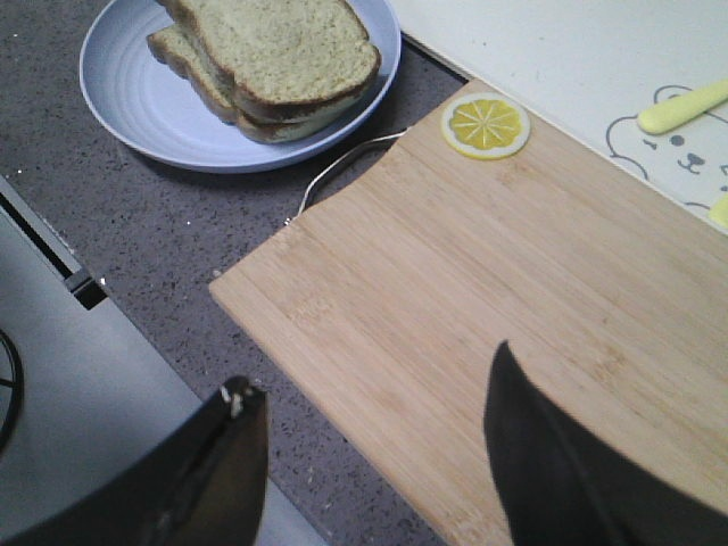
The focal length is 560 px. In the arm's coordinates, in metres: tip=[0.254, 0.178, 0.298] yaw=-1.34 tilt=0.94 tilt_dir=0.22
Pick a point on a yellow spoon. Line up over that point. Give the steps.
Yellow spoon: pixel (668, 114)
Where the gripper would land: (368, 537)
Error right in the picture ≈ 0.210 m
Error up in the picture ≈ 0.260 m
Picture right, in the arm's axes = (cos(yaw), sin(yaw)) = (cos(-1.34), sin(-1.34)) = (0.229, -0.973)
Picture up, in the arm's axes = (-sin(yaw), cos(yaw)) = (0.973, 0.229)
Move = error right × picture right + error up × picture up = 0.210 × (0.229, -0.973) + 0.260 × (0.973, 0.229) = (0.301, -0.145) m
Goal = tip + move = (0.254, 0.178) + (0.301, -0.145) = (0.555, 0.033) m
Distance to move = √(0.301² + (-0.145)²) = 0.334 m
Lined up before moving (within 0.02 m)? 0.334 ≥ 0.02, so no
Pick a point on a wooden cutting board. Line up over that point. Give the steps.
Wooden cutting board: pixel (382, 300)
Where the gripper would land: (368, 537)
Error right in the picture ≈ 0.010 m
Error up in the picture ≈ 0.116 m
Picture right, in the arm's axes = (cos(yaw), sin(yaw)) = (cos(-1.34), sin(-1.34)) = (0.229, -0.973)
Picture up, in the arm's axes = (-sin(yaw), cos(yaw)) = (0.973, 0.229)
Move = error right × picture right + error up × picture up = 0.010 × (0.229, -0.973) + 0.116 × (0.973, 0.229) = (0.115, 0.017) m
Goal = tip + move = (0.254, 0.178) + (0.115, 0.017) = (0.369, 0.195) m
Distance to move = √(0.115² + 0.017²) = 0.116 m
Lined up before moving (within 0.02 m)? 0.116 ≥ 0.02, so no
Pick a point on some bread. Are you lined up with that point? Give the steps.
Bread: pixel (289, 61)
Where the gripper would land: (368, 537)
Error right in the picture ≈ -0.046 m
Error up in the picture ≈ 0.266 m
Picture right, in the arm's axes = (cos(yaw), sin(yaw)) = (cos(-1.34), sin(-1.34)) = (0.229, -0.973)
Picture up, in the arm's axes = (-sin(yaw), cos(yaw)) = (0.973, 0.229)
Move = error right × picture right + error up × picture up = -0.046 × (0.229, -0.973) + 0.266 × (0.973, 0.229) = (0.248, 0.106) m
Goal = tip + move = (0.254, 0.178) + (0.248, 0.106) = (0.502, 0.284) m
Distance to move = √(0.248² + 0.106²) = 0.270 m
Lined up (within 0.02 m)? 0.270 ≥ 0.02, so no
